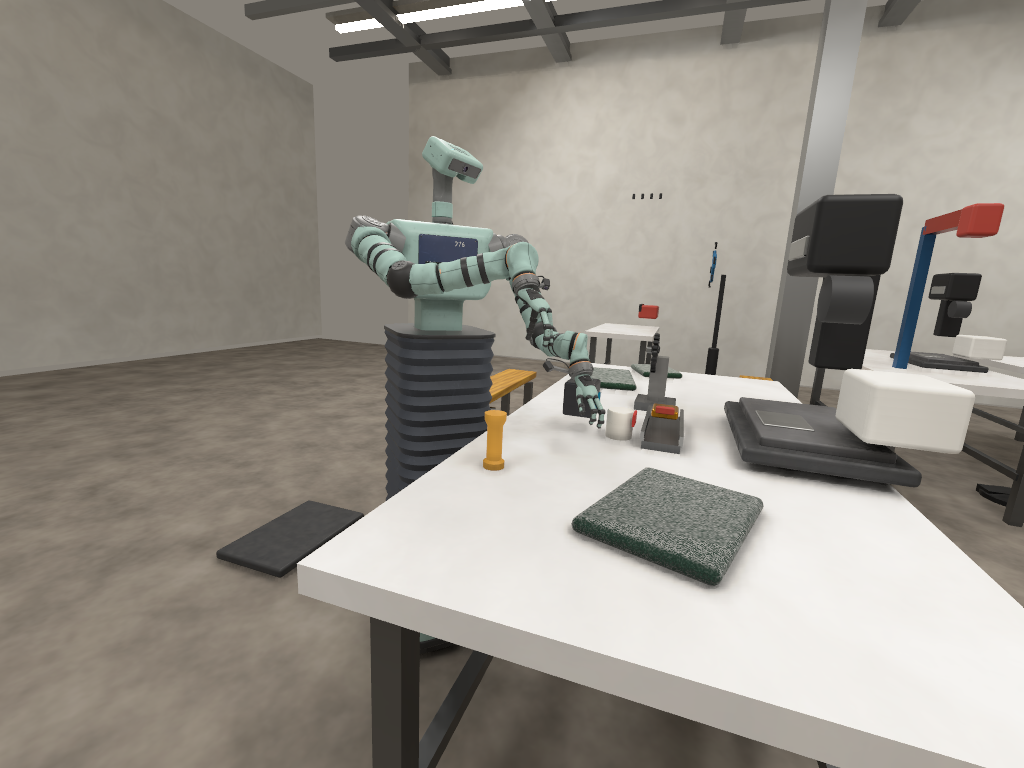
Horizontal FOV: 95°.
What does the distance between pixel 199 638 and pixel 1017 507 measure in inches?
161.08

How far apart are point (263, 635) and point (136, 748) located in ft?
1.392

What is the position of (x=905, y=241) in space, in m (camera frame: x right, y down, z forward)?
(5.116, -1.853, 6.117)

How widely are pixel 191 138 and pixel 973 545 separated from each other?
961.3 centimetres

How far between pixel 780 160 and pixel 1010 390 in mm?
5056

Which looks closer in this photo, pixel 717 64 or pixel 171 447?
pixel 171 447

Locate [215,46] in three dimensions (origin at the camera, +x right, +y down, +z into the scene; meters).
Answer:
(-4.526, -5.152, 7.182)

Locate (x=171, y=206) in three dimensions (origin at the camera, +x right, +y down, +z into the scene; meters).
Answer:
(-4.950, -2.581, 6.841)

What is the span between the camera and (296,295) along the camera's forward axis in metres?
9.241

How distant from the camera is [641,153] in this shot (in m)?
6.980

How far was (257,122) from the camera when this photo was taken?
8.004 meters

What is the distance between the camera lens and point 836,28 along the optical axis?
12.855ft

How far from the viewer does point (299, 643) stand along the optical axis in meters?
1.589

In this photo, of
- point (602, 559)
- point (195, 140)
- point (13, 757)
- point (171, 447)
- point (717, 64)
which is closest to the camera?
point (602, 559)

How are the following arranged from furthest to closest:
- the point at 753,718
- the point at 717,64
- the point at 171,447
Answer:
1. the point at 717,64
2. the point at 171,447
3. the point at 753,718

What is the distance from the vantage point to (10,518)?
227.5cm

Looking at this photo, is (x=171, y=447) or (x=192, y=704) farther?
(x=171, y=447)

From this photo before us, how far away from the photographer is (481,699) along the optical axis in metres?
1.409

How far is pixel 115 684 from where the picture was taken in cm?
140.0

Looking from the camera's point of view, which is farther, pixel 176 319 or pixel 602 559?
pixel 176 319

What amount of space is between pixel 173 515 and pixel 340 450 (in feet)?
3.692

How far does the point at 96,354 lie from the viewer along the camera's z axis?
6.165 meters

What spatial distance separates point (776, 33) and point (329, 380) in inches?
287.22
